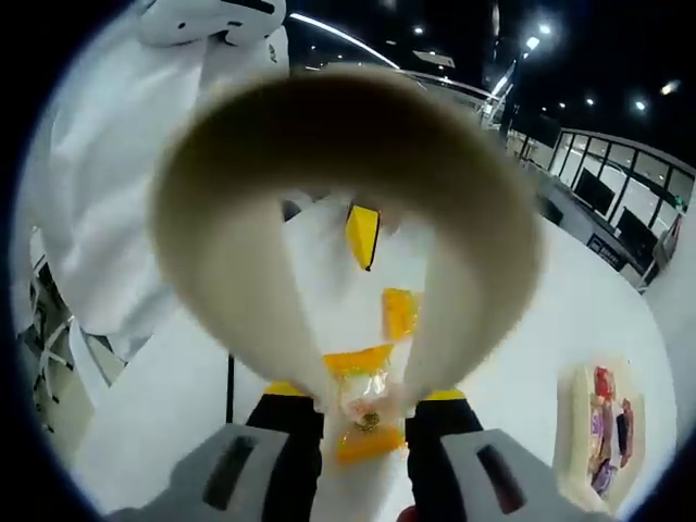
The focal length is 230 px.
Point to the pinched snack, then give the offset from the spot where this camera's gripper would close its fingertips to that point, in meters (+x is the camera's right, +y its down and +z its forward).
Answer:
(365,411), offset (-0.008, 0.027, -0.011)

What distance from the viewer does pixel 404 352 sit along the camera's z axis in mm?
155

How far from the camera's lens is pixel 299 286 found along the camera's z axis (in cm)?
19.2

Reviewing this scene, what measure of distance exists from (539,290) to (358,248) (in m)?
0.264

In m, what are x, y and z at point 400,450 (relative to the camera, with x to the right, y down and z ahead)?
(0.025, 0.108, 0.105)

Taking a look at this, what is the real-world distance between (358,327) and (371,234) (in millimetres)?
70

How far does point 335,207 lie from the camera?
304mm

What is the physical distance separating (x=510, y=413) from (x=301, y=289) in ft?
0.663

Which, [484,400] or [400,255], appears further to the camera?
[400,255]

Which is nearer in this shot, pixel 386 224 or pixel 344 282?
pixel 344 282

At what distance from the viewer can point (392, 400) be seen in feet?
0.408

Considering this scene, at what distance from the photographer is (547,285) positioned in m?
0.256

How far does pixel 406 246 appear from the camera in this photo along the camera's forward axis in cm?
25.9

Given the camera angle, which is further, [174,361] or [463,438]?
[174,361]

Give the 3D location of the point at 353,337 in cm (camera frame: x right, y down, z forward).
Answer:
(-0.4, 4.9, 16.2)

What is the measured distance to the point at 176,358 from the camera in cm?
11.7

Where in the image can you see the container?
[574,420]

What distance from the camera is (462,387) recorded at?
0.462ft

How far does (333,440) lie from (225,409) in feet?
0.225
